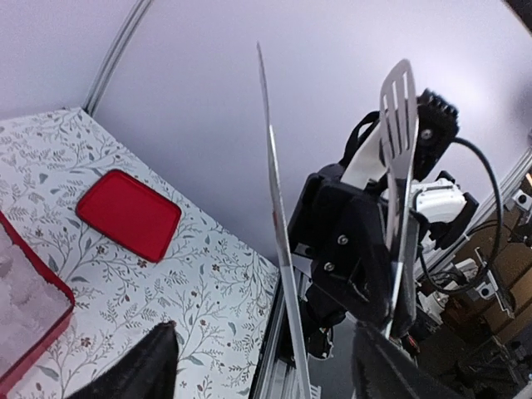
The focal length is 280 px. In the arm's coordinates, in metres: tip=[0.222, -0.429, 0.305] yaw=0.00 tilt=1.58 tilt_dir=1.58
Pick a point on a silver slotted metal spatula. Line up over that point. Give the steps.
Silver slotted metal spatula: at (399, 116)
Where the gripper would land: below the picture
Offset right in the picture ≈ 0.022 m
Offset up in the picture ≈ 0.086 m
Picture right, in the arm's axes = (cos(yaw), sin(yaw)) = (cos(0.00), sin(0.00)) = (1.000, 0.000)
Picture up, in the arm's axes = (-sin(yaw), cos(yaw)) = (0.000, 1.000)
Move = offset right × picture right + offset up × picture up = 0.022 × (1.000, 0.000) + 0.086 × (0.000, 1.000) = (0.022, 0.086) m
Goal = tip + move = (0.222, -0.429) + (0.022, 0.086) = (0.244, -0.343) m
Distance to move = √(0.022² + 0.086²) = 0.089 m
Already lined up (within 0.02 m)? 0.089 ≥ 0.02, so no
